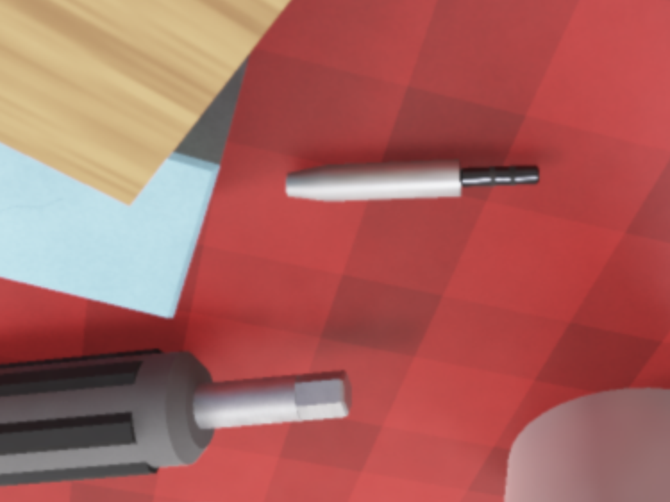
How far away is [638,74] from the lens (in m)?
0.16

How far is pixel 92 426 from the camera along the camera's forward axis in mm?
203

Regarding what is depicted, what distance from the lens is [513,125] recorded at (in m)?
0.17

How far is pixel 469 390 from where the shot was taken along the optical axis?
22.2 cm

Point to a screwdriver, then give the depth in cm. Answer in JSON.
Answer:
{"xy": [92, 417], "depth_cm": 20.5}

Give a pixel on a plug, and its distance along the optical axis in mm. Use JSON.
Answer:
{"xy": [401, 179], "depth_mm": 170}
